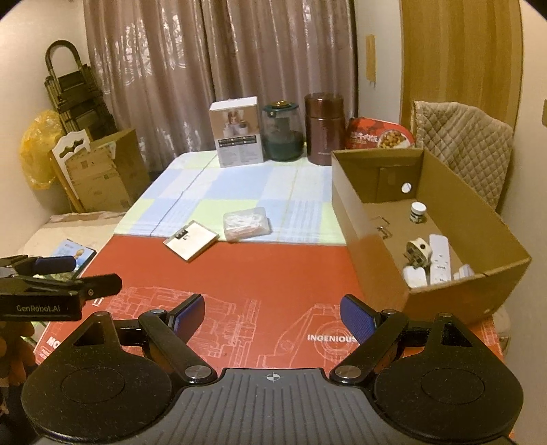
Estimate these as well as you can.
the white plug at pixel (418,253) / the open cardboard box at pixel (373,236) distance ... 134 mm
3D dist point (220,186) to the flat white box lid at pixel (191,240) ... 212 mm
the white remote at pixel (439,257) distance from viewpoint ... 371 mm
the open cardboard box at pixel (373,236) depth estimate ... 291 mm
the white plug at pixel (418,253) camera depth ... 361 mm
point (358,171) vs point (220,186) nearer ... point (358,171)
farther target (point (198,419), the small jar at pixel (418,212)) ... the small jar at pixel (418,212)
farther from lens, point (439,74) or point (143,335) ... point (439,74)
